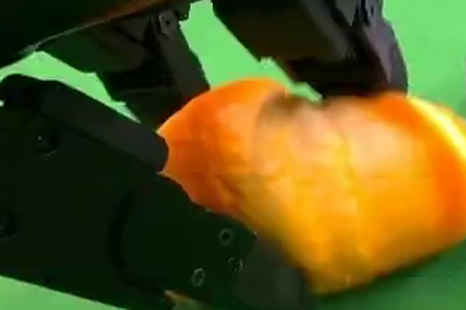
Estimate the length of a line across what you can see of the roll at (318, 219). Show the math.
Physical span ≈ 4.5 cm
Edges: (311, 290), (331, 100)
Span in the image = √((331 − 311)² + (290 − 100)²) = 191 px
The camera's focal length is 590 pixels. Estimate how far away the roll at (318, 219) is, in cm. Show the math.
Distance = focal length × physical span ÷ span in the image = 590 × 4.5 ÷ 191 = 13.9 cm
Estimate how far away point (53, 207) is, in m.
0.094
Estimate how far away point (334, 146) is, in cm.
13.6
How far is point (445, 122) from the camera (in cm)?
14.5
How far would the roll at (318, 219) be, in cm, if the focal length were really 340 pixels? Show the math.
Distance = focal length × physical span ÷ span in the image = 340 × 4.5 ÷ 191 = 8.0 cm
